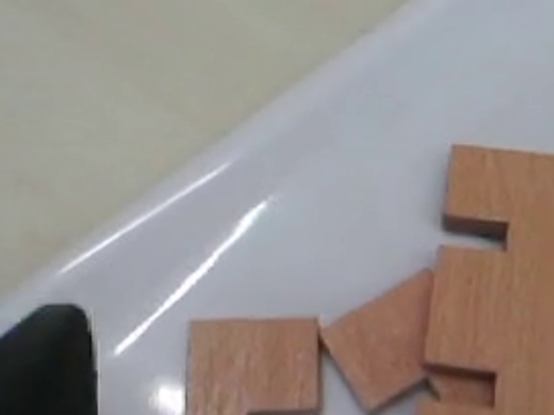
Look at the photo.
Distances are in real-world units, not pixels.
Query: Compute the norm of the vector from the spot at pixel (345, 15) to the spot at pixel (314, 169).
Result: 4 centimeters
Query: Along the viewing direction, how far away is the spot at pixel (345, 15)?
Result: 23 centimeters
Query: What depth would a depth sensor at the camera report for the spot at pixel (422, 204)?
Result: 21 centimeters
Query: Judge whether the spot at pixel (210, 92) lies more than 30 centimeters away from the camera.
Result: no
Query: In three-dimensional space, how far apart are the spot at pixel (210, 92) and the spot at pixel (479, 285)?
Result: 8 centimeters
